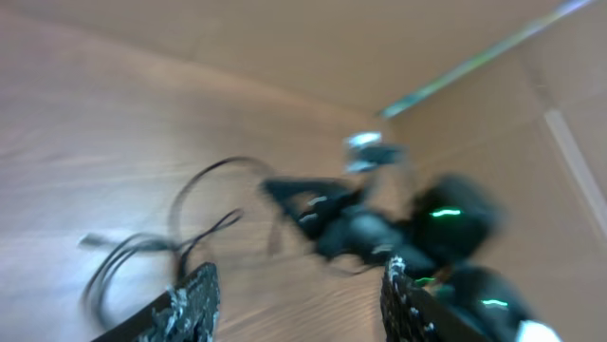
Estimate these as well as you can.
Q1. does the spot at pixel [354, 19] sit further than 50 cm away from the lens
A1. Yep.

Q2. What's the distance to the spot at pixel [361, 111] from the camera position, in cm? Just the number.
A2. 105.6

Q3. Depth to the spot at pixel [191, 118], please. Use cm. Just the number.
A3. 62.9

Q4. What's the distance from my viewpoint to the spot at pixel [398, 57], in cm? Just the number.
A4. 83.5

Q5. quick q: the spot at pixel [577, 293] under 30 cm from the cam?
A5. Nope.

